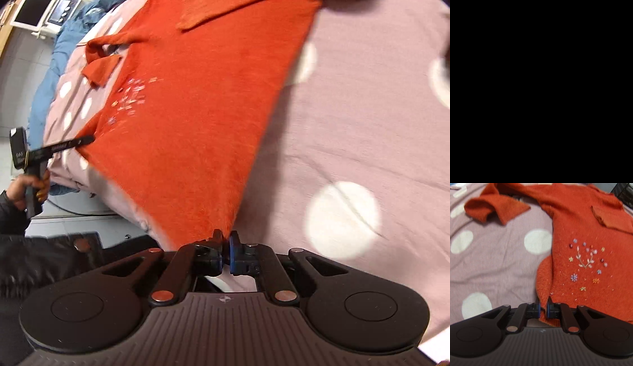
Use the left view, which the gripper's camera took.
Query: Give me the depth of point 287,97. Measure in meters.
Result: Approximately 0.195 m.
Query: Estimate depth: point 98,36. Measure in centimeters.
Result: Approximately 52.8 cm.
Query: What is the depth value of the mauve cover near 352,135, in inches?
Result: Approximately 6.3 in.
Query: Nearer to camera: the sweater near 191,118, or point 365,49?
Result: Point 365,49.
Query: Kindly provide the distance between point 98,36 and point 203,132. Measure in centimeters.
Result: Approximately 73.1 cm.
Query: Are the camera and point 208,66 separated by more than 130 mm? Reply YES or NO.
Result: YES.
